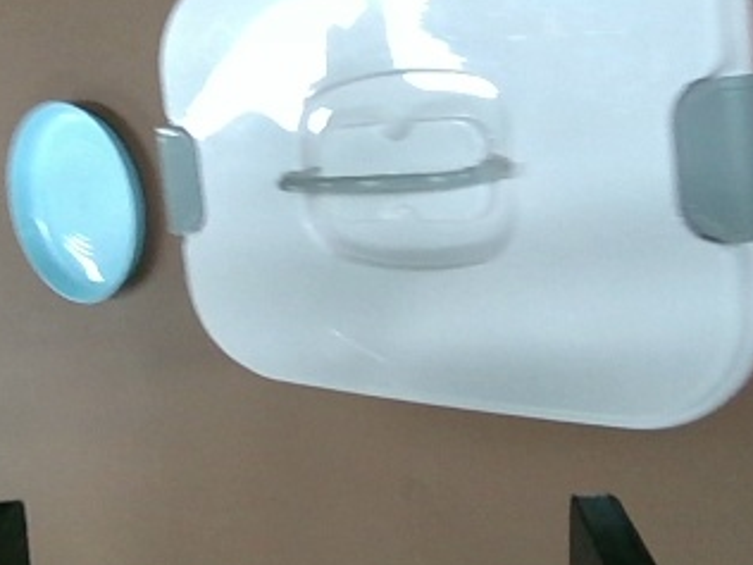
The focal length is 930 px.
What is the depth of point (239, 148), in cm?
51.5
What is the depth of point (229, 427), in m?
0.782
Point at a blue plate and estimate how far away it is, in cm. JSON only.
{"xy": [72, 177], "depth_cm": 84.9}
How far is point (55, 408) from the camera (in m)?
0.933
